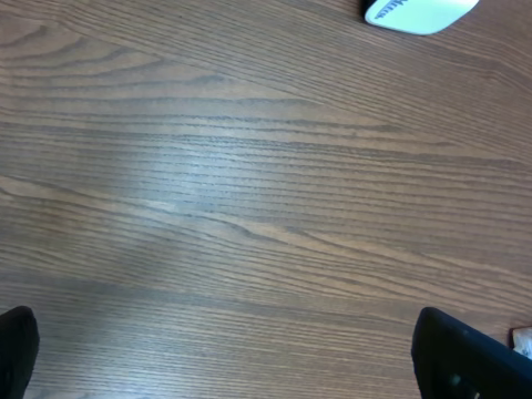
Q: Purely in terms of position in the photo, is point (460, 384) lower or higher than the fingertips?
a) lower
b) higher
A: a) lower
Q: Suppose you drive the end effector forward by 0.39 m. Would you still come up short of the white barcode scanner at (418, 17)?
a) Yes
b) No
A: b) No
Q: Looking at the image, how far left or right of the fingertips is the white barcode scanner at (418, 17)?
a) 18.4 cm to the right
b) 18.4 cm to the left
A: a) 18.4 cm to the right
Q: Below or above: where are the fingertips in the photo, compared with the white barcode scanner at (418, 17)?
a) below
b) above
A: a) below
